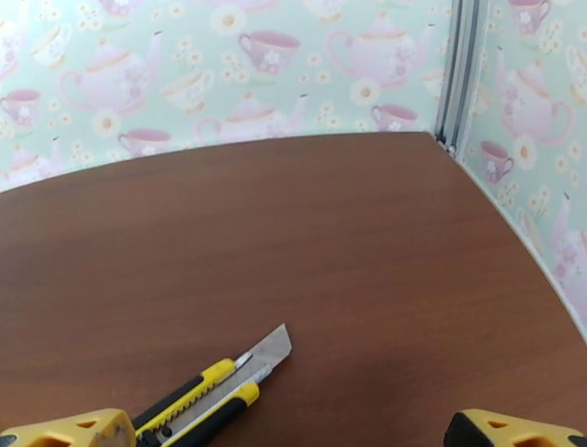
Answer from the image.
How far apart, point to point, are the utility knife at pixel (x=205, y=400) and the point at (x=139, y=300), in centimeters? ~9.5 centimeters
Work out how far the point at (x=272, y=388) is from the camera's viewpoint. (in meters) ~0.188 meters
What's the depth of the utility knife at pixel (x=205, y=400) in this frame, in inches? ~6.8 inches
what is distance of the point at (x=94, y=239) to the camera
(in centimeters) ~28.4 centimeters
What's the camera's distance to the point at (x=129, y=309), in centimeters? ~22.8 centimeters
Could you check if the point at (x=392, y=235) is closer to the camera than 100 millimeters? nope
